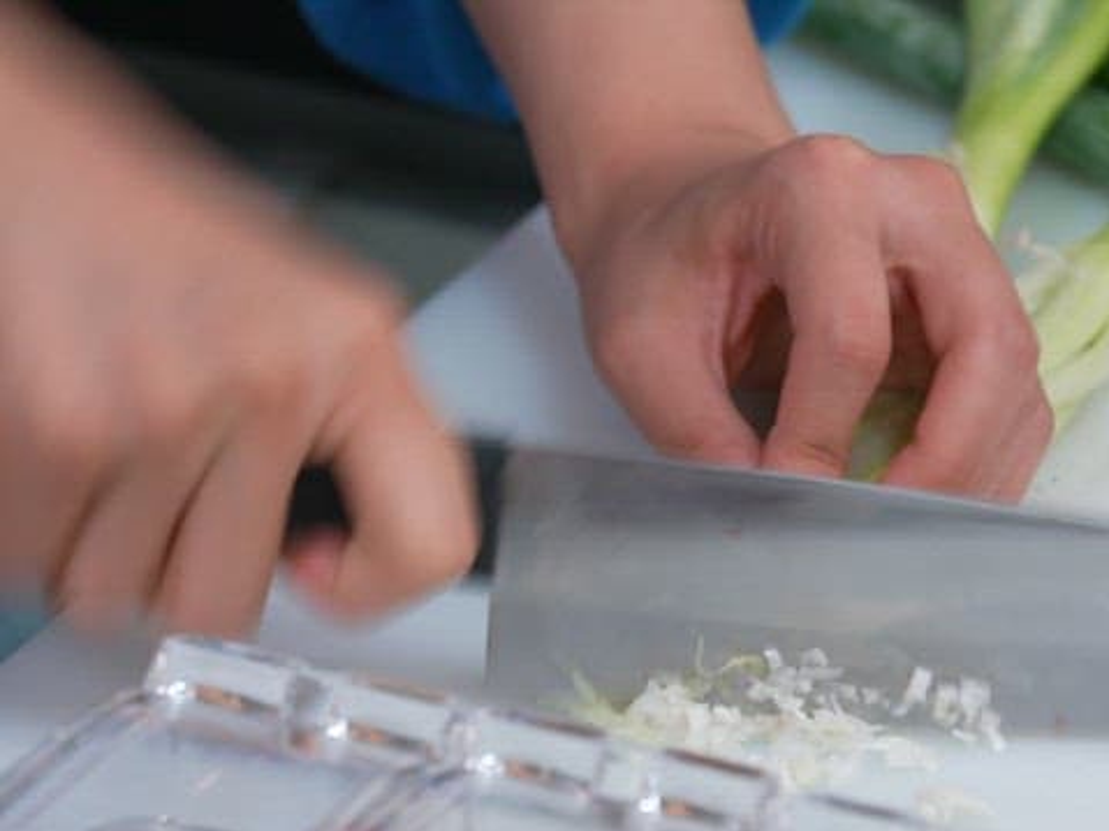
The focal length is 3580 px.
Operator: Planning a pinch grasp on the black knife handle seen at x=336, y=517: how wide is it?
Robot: 27 millimeters
